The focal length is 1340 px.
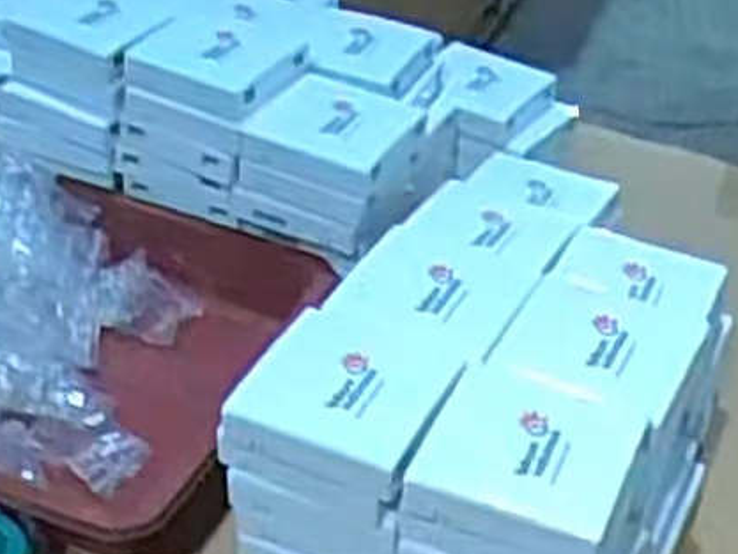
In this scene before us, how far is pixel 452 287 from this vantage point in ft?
2.196

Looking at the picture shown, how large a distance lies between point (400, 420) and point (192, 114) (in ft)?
0.901

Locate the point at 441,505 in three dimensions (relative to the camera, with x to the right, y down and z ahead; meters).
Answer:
(0.031, 0.097, 0.570)

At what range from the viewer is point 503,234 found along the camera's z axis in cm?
74.7

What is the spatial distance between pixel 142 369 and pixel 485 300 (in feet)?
0.740

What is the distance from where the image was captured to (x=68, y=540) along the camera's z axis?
655 mm

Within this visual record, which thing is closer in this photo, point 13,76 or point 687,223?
point 13,76

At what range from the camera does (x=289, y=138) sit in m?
0.762

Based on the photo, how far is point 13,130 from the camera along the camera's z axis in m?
0.840

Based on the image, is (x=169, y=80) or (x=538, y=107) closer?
(x=169, y=80)

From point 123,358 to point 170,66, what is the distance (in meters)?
0.174

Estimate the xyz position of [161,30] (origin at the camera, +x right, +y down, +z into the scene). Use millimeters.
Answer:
(-125, -149, 807)

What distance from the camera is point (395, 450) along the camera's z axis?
577mm

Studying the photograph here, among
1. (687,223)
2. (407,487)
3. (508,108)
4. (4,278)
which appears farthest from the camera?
(687,223)

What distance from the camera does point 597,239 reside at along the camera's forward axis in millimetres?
747

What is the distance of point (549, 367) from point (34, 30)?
0.398 m

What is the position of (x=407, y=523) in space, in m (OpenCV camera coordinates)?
(0.017, 0.108, 0.590)

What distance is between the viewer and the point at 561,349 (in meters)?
0.641

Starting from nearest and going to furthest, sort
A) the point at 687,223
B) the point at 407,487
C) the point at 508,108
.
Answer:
the point at 407,487
the point at 508,108
the point at 687,223

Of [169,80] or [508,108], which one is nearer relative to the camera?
[169,80]

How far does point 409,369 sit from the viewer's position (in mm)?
615

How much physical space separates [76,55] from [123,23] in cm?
3.5

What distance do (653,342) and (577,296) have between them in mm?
44
